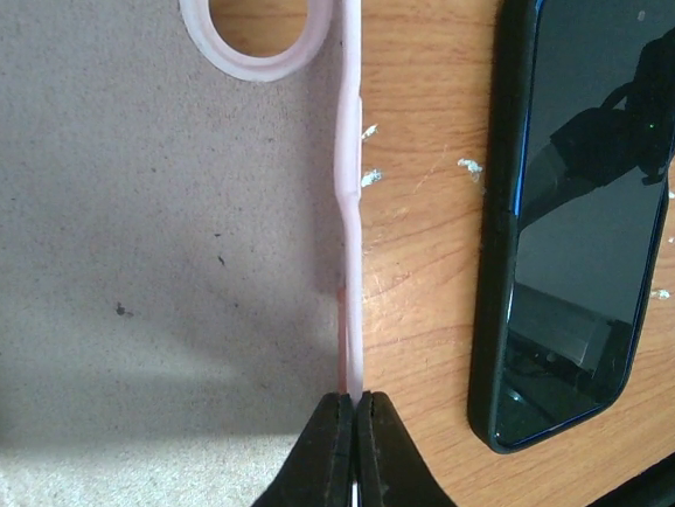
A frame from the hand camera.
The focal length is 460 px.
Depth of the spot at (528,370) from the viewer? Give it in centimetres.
15 cm.
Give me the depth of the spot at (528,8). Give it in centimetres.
11 cm.
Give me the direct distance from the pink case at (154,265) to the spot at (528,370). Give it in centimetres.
12 cm.
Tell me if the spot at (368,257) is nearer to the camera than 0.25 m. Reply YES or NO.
YES.
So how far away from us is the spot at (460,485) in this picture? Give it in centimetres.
17 cm.
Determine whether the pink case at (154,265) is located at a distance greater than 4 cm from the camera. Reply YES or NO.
YES.
